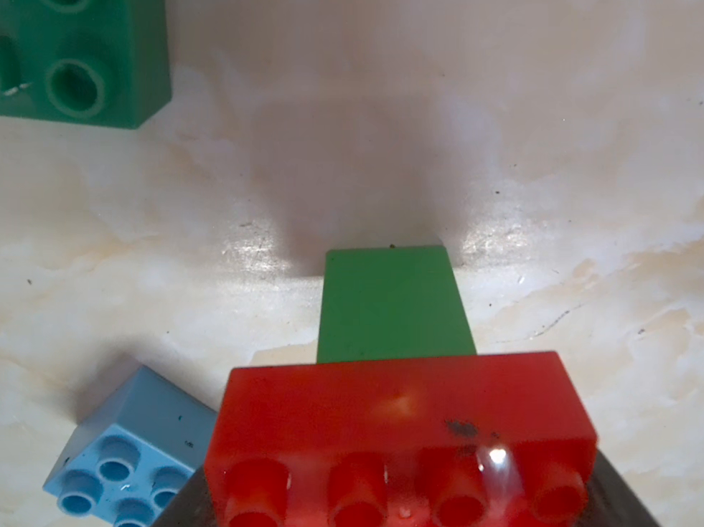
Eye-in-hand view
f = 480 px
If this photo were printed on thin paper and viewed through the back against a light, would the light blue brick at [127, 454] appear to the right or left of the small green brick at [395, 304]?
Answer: Right.
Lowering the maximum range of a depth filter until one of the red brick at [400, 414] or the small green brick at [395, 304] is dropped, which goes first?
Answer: The small green brick.
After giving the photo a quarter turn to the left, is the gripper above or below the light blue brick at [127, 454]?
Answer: Above.
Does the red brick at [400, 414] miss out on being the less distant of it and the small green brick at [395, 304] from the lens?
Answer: No.
